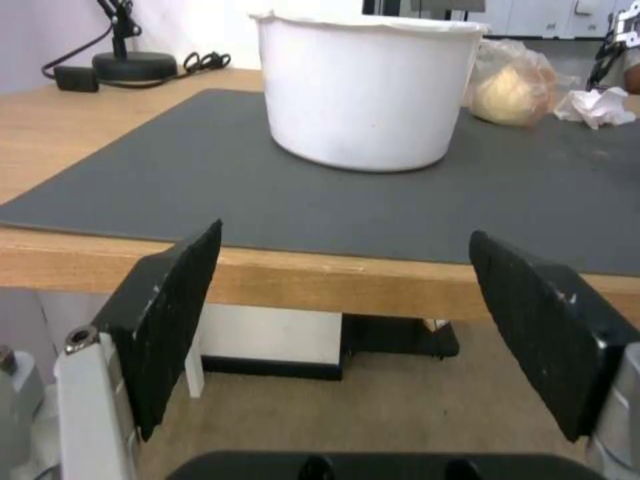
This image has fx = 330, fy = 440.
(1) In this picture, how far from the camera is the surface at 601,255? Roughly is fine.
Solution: 199 millimetres
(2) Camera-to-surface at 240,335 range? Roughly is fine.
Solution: 1103 millimetres
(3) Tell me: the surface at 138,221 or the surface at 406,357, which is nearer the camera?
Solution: the surface at 138,221
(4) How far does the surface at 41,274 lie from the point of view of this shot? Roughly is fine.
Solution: 184 millimetres
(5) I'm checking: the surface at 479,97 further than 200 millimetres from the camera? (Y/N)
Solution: Y
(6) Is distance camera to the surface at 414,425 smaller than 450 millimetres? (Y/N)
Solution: N
